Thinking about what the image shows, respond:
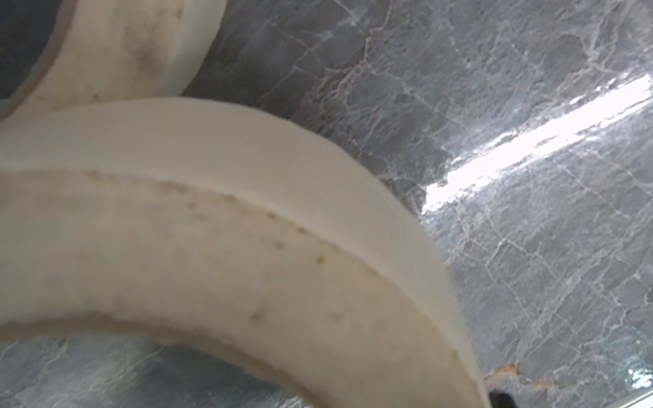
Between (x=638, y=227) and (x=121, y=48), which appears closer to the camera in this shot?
(x=121, y=48)

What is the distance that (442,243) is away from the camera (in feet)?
0.481

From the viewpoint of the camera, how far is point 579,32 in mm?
121

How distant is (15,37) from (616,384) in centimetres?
19.4

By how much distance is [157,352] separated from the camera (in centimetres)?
16.2

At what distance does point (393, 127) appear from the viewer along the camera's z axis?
134 mm

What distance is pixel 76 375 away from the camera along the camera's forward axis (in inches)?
6.52

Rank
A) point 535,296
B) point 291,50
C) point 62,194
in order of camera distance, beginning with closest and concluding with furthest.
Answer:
1. point 62,194
2. point 291,50
3. point 535,296

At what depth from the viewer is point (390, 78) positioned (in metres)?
0.128

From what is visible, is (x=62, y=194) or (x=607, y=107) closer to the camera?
(x=62, y=194)

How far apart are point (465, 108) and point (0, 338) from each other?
0.102m

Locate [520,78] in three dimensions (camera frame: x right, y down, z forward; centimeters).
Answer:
(5.2, -3.1, 12.7)

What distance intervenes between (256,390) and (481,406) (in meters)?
0.106

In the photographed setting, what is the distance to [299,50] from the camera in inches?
4.99

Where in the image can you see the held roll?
[155, 233]

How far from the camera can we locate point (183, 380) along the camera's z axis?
6.53 inches

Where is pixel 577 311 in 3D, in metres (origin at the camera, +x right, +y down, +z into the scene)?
(0.079, 0.032, 0.154)

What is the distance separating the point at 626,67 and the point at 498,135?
0.039 meters
